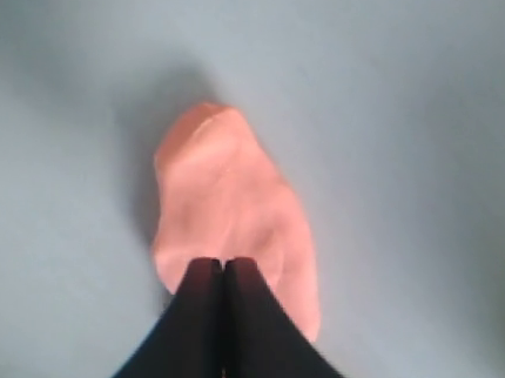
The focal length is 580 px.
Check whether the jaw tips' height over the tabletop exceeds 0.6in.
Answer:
Yes
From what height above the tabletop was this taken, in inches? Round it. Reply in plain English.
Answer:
The camera is at 6in.
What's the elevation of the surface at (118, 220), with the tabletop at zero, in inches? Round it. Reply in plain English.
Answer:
It's 0in up.
